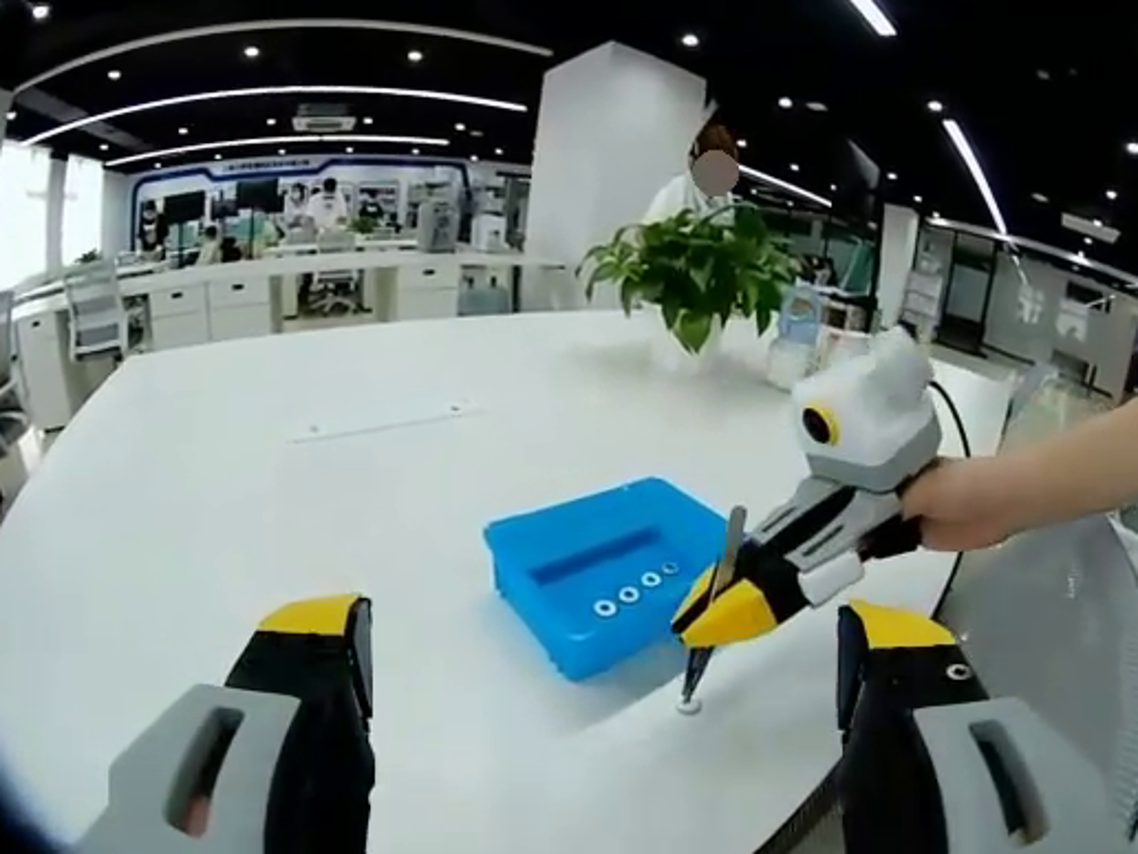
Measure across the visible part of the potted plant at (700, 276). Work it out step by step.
True span ≈ 32.6 cm
Edges: (623, 302), (787, 249)
Span in the image = √((787 - 623)² + (302 - 249)²) = 172 px
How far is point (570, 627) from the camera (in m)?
0.229
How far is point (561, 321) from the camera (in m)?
1.224
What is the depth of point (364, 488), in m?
0.407
